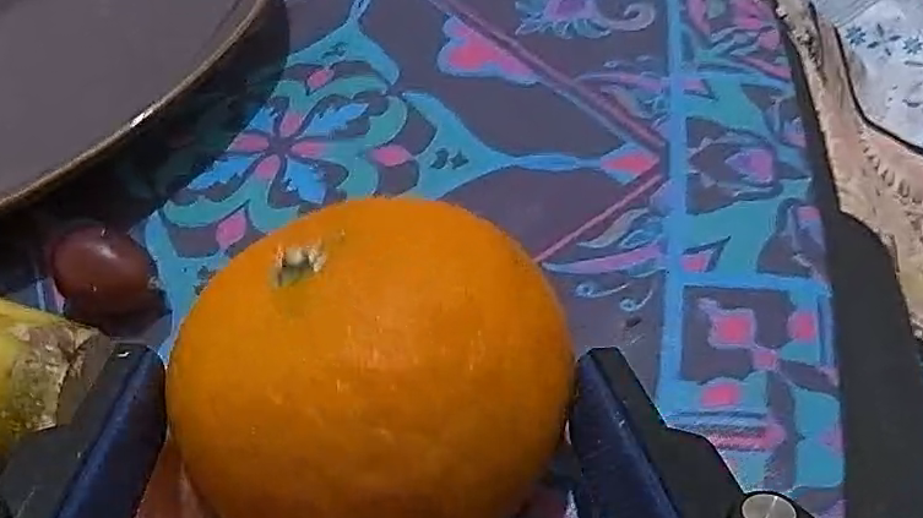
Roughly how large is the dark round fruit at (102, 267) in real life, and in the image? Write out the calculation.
Actual size: about 2.1 cm
Edge pixels: (96, 225), (111, 318)
Size in pixels = sqrt((111 - 96)^2 + (318 - 225)^2) = 94 px
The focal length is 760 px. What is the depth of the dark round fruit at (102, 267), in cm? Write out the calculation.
Depth = focal length * actual size / size in pixels = 760 * 2.1 / 94 = 17.0 cm
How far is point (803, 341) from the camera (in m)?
0.125
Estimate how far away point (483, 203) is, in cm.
17.2
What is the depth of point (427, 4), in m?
0.242
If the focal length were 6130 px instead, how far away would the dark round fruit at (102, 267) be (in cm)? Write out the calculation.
Depth = focal length * actual size / size in pixels = 6130 * 2.1 / 94 = 136.9 cm
